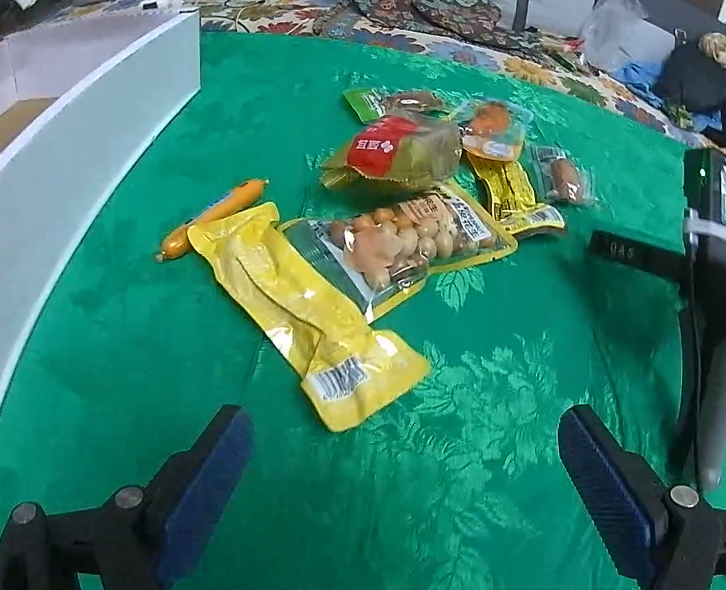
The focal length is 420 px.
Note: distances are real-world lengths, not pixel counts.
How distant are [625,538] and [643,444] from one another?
0.666 feet

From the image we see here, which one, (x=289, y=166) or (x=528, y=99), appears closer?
(x=289, y=166)

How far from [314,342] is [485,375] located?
0.334ft

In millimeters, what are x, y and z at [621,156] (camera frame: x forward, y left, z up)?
(468, -347, 191)

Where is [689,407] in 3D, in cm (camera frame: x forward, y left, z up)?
(20.0, -20.7, -7.3)

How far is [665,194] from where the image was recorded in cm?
43.2

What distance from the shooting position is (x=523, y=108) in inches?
17.76

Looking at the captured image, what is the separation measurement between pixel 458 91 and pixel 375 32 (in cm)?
49.9

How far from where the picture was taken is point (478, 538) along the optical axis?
17.6 cm

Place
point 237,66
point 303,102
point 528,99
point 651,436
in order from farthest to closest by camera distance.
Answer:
point 528,99, point 237,66, point 303,102, point 651,436

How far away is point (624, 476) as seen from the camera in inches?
2.79

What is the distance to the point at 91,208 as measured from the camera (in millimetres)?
269

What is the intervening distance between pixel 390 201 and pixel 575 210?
0.187m

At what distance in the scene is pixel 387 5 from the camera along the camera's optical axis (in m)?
0.925

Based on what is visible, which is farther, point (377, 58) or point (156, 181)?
point (377, 58)

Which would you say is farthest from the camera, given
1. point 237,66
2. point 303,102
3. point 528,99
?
point 528,99

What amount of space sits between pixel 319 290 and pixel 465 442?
116 mm

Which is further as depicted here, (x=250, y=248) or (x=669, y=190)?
(x=669, y=190)

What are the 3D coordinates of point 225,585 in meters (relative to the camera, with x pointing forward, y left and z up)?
(0.149, 0.066, -0.131)

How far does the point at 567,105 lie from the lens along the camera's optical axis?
55.2 cm

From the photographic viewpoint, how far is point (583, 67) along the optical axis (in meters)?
0.965

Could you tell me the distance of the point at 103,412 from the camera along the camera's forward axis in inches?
7.49

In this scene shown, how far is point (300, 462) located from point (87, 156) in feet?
0.835
